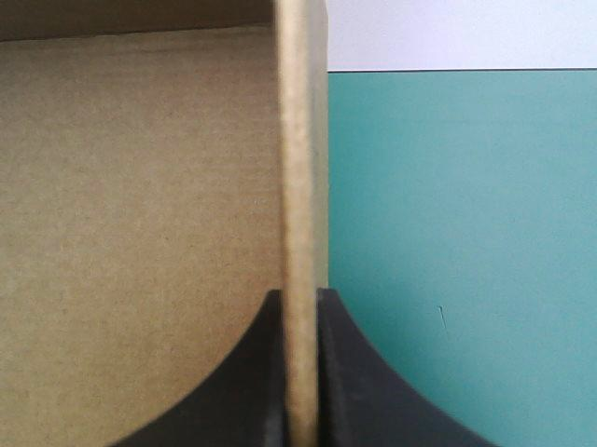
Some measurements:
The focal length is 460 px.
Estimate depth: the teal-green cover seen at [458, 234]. about 14.5 inches
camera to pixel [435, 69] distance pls about 17.3 inches
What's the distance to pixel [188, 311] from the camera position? about 6.8 inches
